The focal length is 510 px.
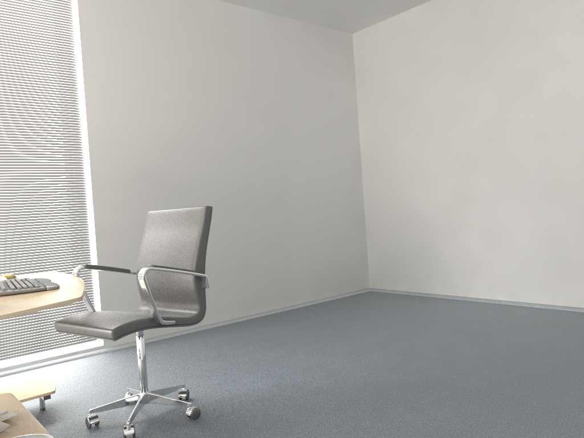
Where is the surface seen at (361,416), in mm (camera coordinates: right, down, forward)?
(327, 929, 2385)

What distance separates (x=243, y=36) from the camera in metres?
4.87

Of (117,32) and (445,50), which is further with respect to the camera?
(445,50)

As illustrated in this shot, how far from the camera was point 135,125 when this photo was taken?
4144 mm

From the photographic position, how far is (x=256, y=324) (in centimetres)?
453

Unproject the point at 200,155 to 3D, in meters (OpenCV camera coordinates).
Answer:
(-0.82, -0.57, 4.52)

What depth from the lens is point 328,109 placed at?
5573 mm

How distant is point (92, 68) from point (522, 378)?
366 cm

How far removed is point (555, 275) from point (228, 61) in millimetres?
3477

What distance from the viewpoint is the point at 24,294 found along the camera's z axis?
1992mm

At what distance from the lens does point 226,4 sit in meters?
4.76

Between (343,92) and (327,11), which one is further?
(343,92)

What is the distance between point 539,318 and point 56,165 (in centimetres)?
393

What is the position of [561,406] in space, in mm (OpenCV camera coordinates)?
(1245, 865, 2336)

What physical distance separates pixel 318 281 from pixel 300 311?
517 mm

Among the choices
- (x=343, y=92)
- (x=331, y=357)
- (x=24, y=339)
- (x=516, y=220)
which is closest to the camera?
(x=331, y=357)

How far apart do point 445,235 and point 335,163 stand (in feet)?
4.65

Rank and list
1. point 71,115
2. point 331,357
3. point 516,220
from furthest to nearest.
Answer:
1. point 516,220
2. point 71,115
3. point 331,357

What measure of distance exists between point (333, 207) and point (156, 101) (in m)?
2.24

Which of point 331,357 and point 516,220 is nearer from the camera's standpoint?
point 331,357

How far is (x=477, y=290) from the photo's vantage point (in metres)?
4.87

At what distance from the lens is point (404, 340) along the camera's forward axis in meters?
3.66

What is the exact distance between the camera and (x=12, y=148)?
11.9 ft
